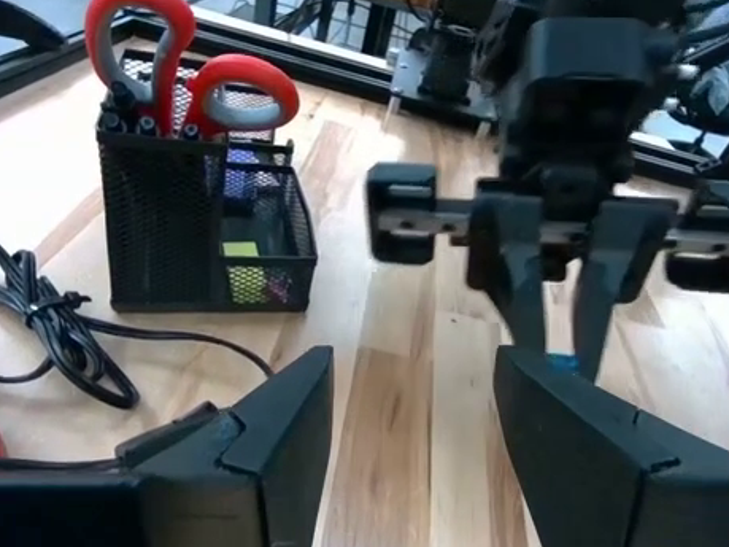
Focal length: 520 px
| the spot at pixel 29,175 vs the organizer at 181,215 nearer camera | the organizer at 181,215 |
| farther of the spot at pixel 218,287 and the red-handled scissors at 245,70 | the spot at pixel 218,287 |
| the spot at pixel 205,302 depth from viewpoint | 28 cm |
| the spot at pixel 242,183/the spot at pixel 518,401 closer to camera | the spot at pixel 518,401 |
